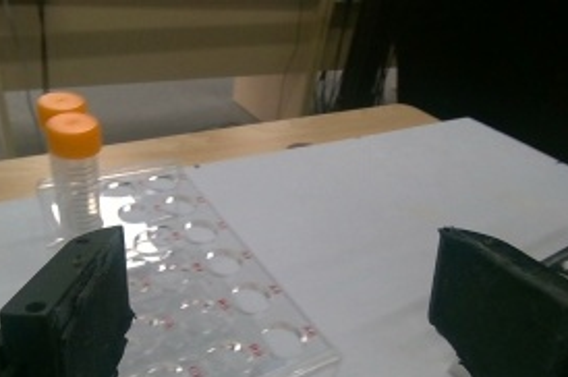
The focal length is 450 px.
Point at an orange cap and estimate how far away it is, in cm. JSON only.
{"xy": [71, 129], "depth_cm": 17.5}
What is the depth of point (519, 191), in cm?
44.1
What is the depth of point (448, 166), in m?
0.465
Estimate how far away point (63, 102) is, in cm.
19.4
